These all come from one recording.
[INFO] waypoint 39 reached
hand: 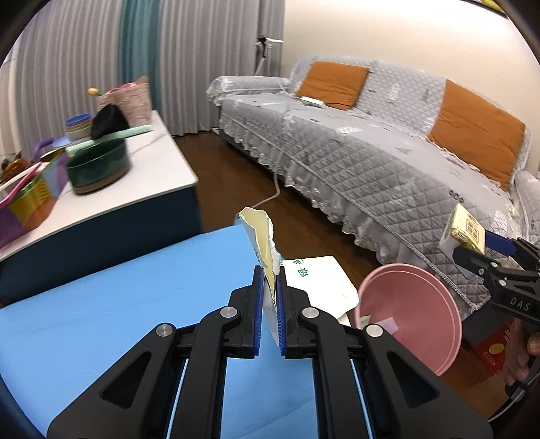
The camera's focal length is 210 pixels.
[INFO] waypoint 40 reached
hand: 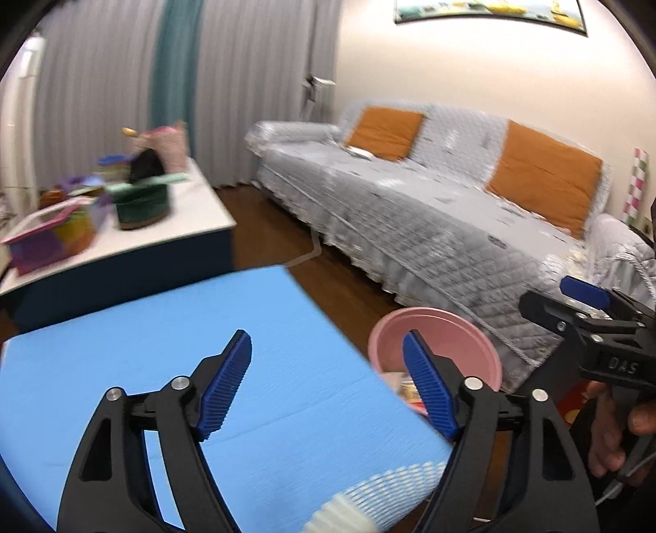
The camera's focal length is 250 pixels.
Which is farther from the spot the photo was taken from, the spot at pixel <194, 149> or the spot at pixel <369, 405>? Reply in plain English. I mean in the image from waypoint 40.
The spot at pixel <194, 149> lies farther out.
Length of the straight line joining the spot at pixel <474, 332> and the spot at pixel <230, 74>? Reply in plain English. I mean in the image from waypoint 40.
Roughly 235.6 centimetres.
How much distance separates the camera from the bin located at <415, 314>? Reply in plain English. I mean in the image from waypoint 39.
I'd estimate 36.1 centimetres.
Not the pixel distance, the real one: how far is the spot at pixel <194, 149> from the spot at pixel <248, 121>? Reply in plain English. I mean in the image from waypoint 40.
About 53.1 centimetres, straight-line.
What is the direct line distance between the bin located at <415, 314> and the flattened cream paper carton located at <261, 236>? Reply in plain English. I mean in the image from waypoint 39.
Straight line: 46.2 centimetres.
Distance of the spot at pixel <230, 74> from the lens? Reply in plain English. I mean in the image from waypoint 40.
Around 154.5 centimetres.
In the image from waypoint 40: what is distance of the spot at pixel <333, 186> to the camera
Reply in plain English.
Its depth is about 100.8 centimetres.
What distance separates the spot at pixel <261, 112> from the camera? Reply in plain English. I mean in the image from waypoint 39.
99.1 centimetres or so.
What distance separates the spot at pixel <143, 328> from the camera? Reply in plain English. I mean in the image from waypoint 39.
Somewhere near 20.4 centimetres.
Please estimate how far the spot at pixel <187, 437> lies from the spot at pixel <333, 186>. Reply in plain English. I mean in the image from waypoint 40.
103.3 centimetres or so.
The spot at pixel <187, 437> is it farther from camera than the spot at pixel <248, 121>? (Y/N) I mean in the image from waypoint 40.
N.
